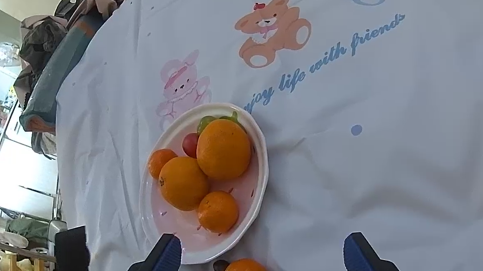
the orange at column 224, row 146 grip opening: 0.056 metres.
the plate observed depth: 0.274 metres.
